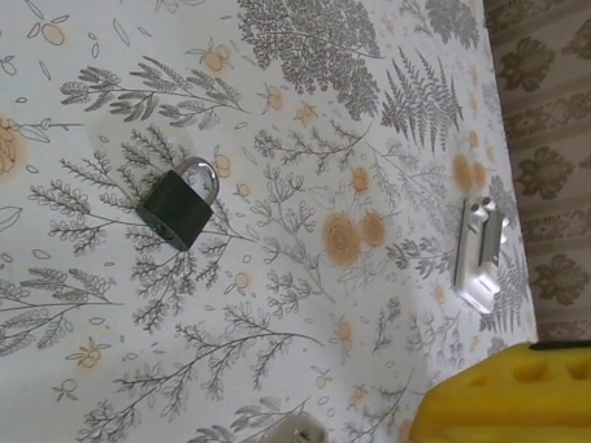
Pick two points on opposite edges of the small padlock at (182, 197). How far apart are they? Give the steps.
Real size ≈ 3.0 cm
Edge pixels: (161, 180), (208, 219)
Size in pixels = sqrt((208 - 161)^2 + (219 - 180)^2) = 61 px
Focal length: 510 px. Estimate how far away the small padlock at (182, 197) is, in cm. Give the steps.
Depth = focal length * real size / size in pixels = 510 * 3.0 / 61 = 25.1 cm
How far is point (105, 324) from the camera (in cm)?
23.4
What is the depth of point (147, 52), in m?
0.26
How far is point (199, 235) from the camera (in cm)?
27.7
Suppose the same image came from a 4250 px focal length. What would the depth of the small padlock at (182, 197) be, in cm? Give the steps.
Depth = focal length * real size / size in pixels = 4250 * 3.0 / 61 = 209.0 cm
